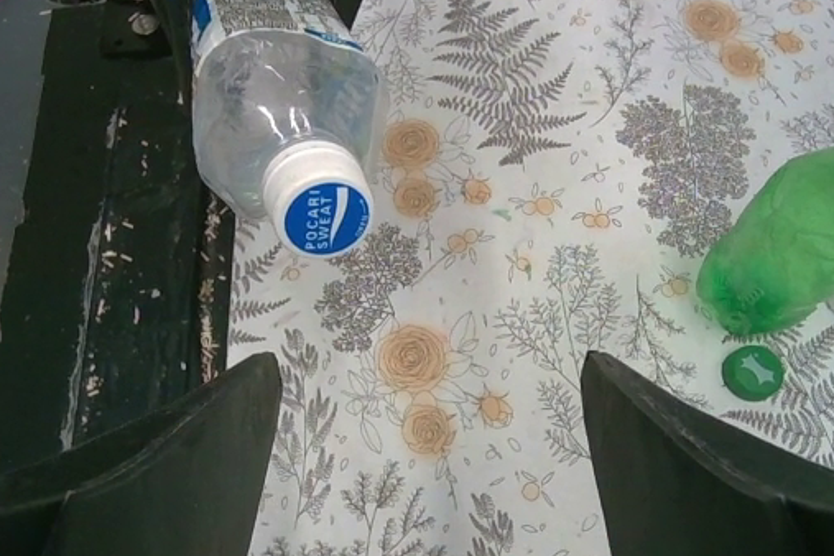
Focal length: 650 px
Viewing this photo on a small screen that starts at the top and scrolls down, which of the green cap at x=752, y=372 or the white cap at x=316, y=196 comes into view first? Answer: The white cap
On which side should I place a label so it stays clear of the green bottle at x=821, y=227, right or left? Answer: Left
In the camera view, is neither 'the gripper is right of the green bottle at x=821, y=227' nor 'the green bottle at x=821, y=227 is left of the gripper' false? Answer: No
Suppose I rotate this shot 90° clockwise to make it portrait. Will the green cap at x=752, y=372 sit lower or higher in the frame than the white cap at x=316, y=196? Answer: Lower
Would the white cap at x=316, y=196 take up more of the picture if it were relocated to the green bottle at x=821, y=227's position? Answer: No
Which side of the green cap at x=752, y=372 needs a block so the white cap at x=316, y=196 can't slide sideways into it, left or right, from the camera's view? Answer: Left
